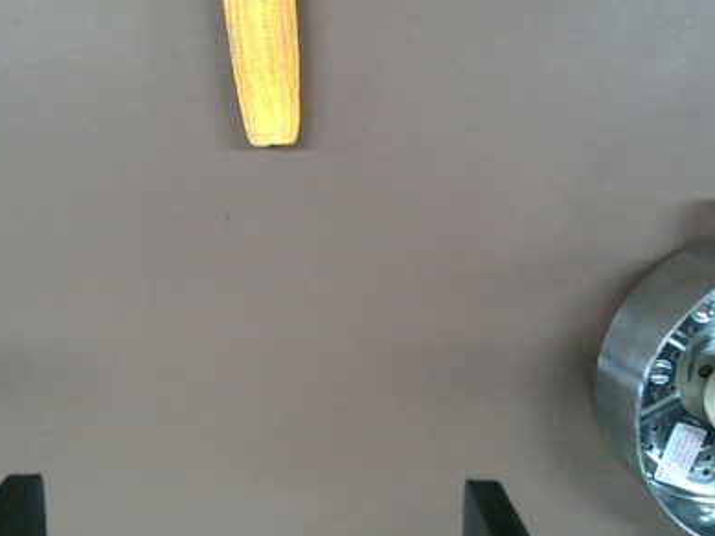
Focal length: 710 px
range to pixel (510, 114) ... 21.9 inches
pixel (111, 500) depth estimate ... 24.1 inches
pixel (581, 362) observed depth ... 24.1 inches
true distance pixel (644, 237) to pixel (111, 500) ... 19.7 inches
